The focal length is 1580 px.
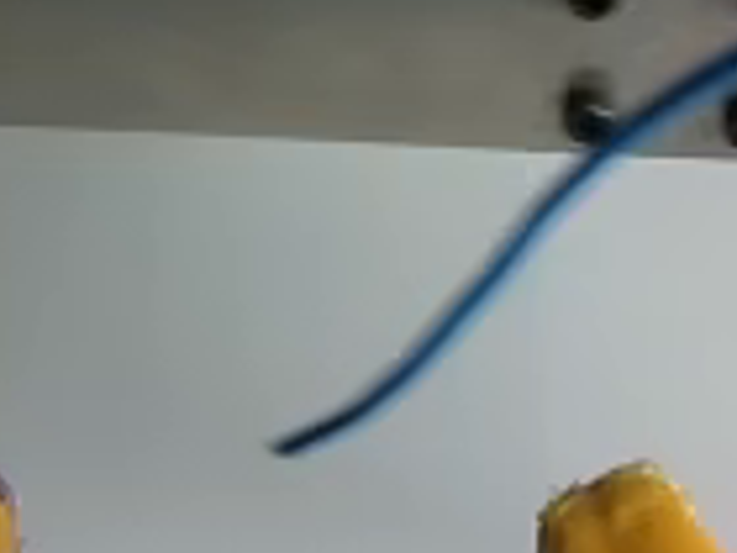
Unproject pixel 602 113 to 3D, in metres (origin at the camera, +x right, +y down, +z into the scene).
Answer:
(0.044, -0.031, 0.303)

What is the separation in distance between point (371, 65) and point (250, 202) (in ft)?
2.002

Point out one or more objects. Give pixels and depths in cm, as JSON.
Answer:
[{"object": "table", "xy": [81, 318], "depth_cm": 86.5}]

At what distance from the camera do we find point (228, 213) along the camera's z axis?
2.971ft

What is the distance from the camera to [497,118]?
0.310m

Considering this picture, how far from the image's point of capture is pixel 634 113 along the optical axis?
30.4 cm

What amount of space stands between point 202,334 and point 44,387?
0.089 metres

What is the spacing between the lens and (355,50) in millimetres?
302

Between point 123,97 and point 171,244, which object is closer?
point 123,97

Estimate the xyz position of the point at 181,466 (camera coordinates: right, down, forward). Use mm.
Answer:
(-96, 97, 806)

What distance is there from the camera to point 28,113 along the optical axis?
1.069 ft

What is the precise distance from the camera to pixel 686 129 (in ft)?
0.999

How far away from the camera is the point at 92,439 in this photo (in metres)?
0.816

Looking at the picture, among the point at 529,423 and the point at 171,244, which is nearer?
the point at 529,423

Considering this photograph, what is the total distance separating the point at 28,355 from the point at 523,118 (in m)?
0.587

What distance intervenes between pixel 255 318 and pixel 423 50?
570 mm

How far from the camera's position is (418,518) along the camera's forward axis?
2.578 ft
